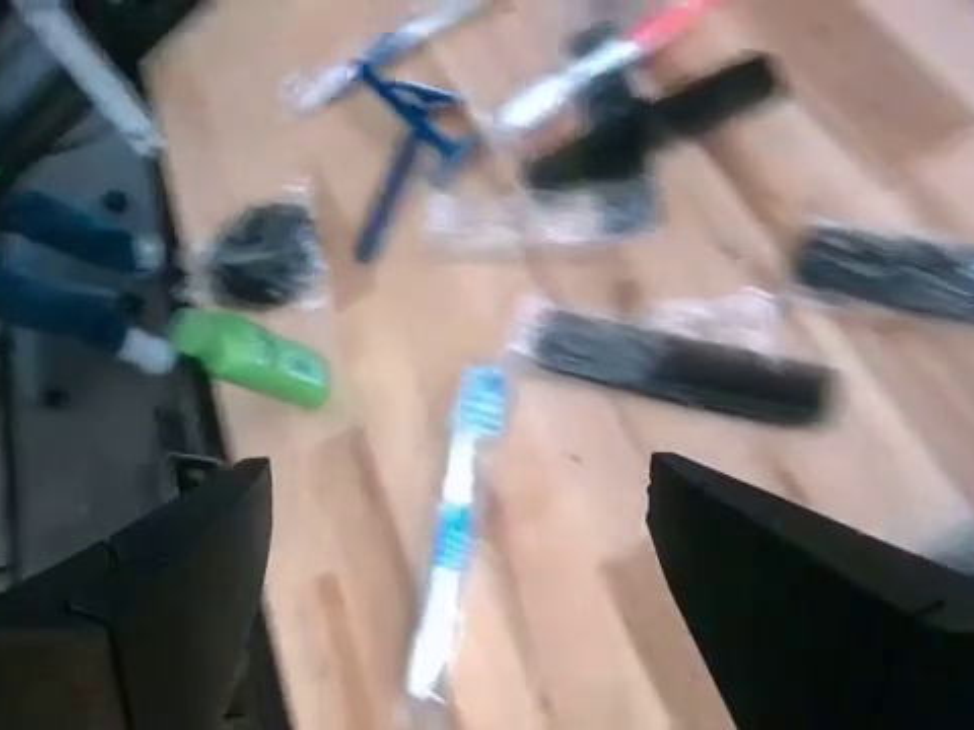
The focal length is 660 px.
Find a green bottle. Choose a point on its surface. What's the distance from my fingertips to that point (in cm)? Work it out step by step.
Where the fingertips would meet: pixel (470, 476), depth ≈ 10.9 cm
Green bottle: pixel (254, 357), depth ≈ 33.7 cm
Forward = object depth - fingertip depth = 33.7 - 10.9 = 22.8 cm
Right of the fingertips ≈ -8.9 cm
Down from the fingertips ≈ -2.2 cm
Total distance = √(forward² + right² + down²) = √(22.8² + (-8.9)² + (-2.2)²) = 24.6 cm
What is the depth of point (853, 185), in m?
0.28
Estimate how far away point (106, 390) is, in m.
1.89
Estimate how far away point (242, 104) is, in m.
0.50
